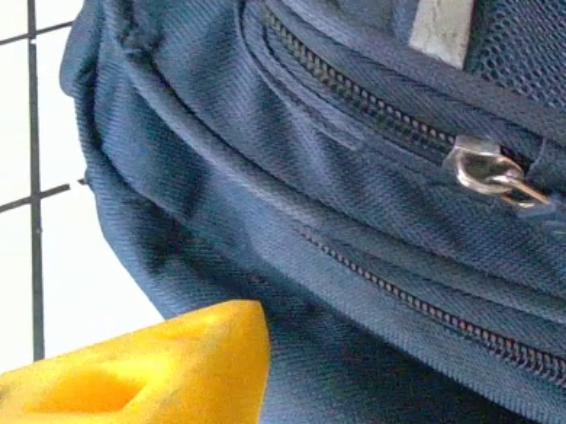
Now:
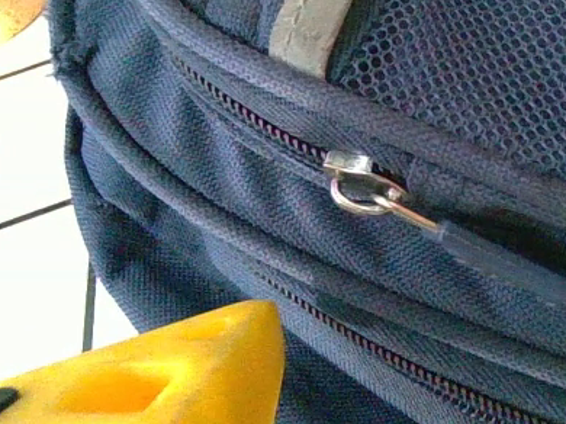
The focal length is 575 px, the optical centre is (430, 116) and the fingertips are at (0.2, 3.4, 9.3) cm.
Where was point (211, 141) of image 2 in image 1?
[290, 132]
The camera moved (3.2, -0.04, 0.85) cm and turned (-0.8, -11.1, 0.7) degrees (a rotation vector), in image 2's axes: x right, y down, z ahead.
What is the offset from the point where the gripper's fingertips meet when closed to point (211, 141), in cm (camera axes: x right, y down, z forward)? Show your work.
In image 1: (290, 132)
Lens distortion: small
Corrected for the turn = (290, 132) rotated by (0.8, 11.1, -0.7) degrees = (404, 125)
Disparity in x = 404 - 211 = 193 px
Pixels from centre = 404 - 430 = -26 px
Depth = (focal length × move right - pixels from centre × move ahead) / disparity = (575 × 3.2 - (-26) × 0.85) / 193 = (1840 - (-22.1)) / 193 = 1862.1 / 193 = 9.6 cm
Right of the camera = (x - centre x) × depth / focal length = (211 - 430) × 9.6 / 575 = -3.7 cm
Down from the camera = (y - centre y) × depth / focal length = (141 - 116) × 9.6 / 575 = 0.4 cm
Offset = (right, down, depth) - fingertips = (-3.7, 0.4, 9.6) - (0.2, 3.4, 9.3) = (-3.9, -3.0, 0.3) cm
Would the fingertips close on that exact spot? no
